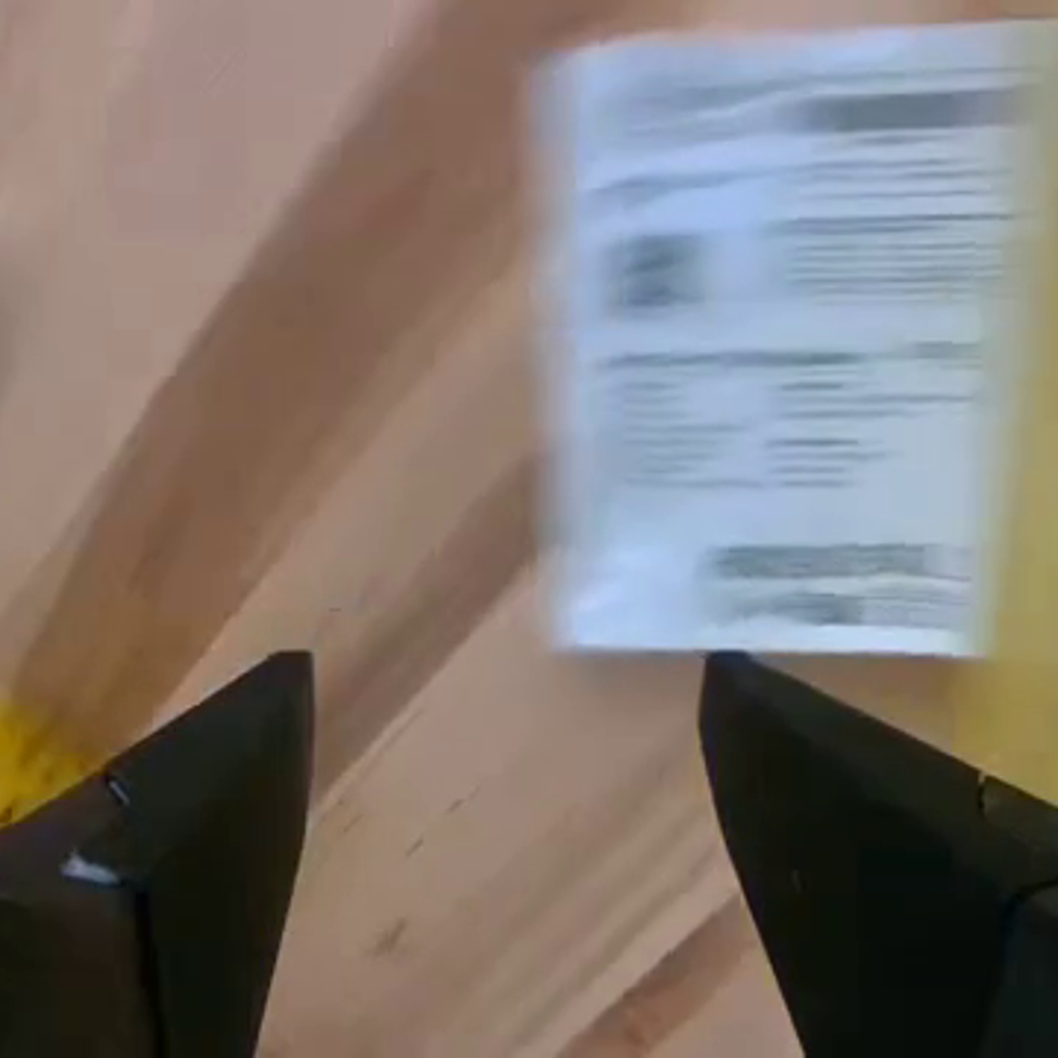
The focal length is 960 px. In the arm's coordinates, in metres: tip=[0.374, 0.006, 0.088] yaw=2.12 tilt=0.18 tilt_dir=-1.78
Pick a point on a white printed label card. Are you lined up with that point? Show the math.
White printed label card: pixel (786, 336)
Going straight down, the gripper lands at: (552, 523)
Error right in the picture ≈ 0.043 m
Error up in the picture ≈ 0.040 m
Picture right, in the arm's axes = (cos(yaw), sin(yaw)) = (cos(2.12), sin(2.12)) = (-0.522, 0.853)
Picture up, in the arm's axes = (-sin(yaw), cos(yaw)) = (-0.853, -0.522)
Move = error right × picture right + error up × picture up = 0.043 × (-0.522, 0.853) + 0.040 × (-0.853, -0.522) = (-0.057, 0.016) m
New position = tip + move = (0.374, 0.006) + (-0.057, 0.016) = (0.317, 0.022) m
Distance to move = √((-0.057)² + 0.016²) = 0.059 m
Lined up (within 0.02 m)? 0.059 ≥ 0.02, so no
